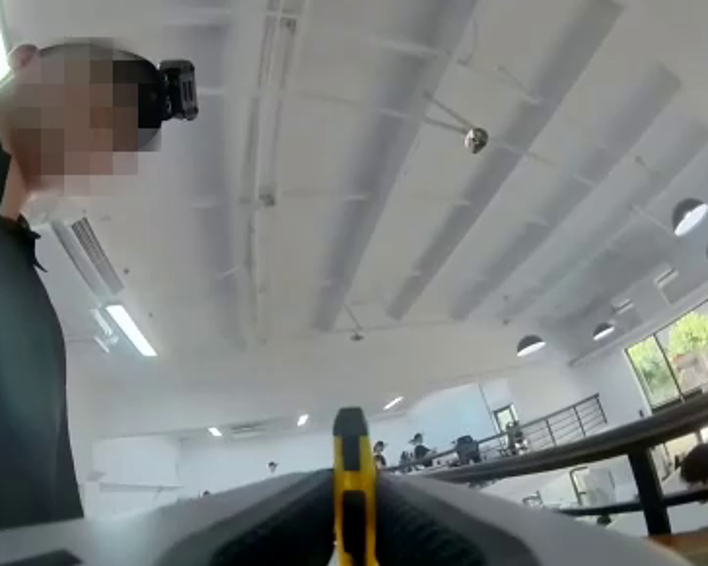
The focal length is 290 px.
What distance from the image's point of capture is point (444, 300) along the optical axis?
561.3cm

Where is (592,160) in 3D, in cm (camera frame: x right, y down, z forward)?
(319.8, -180.5, 329.5)

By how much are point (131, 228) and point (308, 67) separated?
212.8 cm

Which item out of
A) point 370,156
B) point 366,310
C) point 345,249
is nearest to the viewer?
point 370,156

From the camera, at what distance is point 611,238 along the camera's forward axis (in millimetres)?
4361

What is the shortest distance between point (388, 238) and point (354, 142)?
4.959ft

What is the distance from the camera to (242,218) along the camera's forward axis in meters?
2.759

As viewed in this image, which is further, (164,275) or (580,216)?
(580,216)

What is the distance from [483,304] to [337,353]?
305.1 centimetres

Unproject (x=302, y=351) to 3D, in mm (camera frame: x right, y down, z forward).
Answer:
(-899, 1161, 4925)

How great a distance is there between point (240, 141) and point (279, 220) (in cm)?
116.0

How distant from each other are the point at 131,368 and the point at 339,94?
4743mm

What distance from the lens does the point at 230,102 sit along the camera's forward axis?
6.650 ft

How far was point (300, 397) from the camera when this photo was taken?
448.8 centimetres

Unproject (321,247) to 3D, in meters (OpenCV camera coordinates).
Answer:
(-0.409, -0.449, 3.770)

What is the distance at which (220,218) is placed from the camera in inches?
110.57

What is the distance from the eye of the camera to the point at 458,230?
4.016 metres

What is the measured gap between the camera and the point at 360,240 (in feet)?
12.125

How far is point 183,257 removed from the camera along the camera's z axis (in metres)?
3.017

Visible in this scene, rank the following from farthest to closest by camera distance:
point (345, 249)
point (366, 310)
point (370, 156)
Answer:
point (366, 310), point (345, 249), point (370, 156)

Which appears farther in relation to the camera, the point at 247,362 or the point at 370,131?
the point at 247,362

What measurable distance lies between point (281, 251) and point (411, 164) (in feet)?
5.963

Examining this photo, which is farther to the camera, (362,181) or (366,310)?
(366,310)
